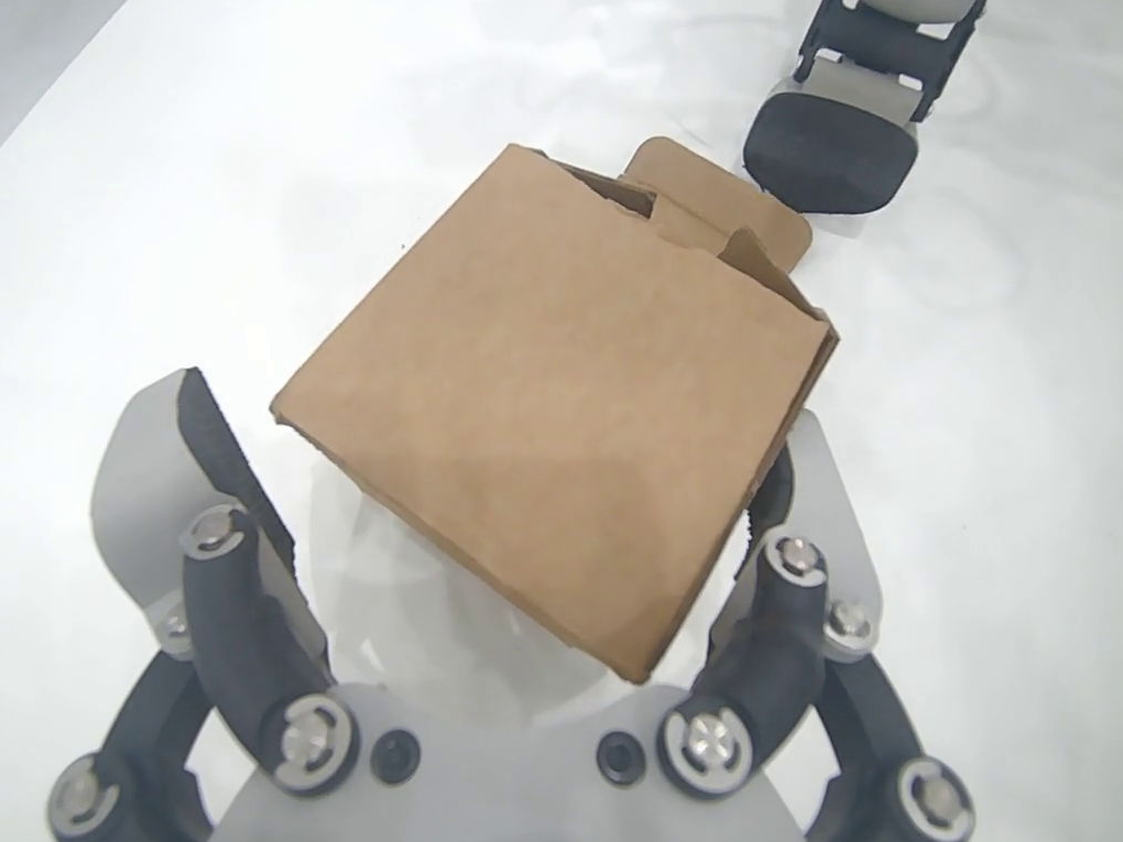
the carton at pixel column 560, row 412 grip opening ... 82 millimetres
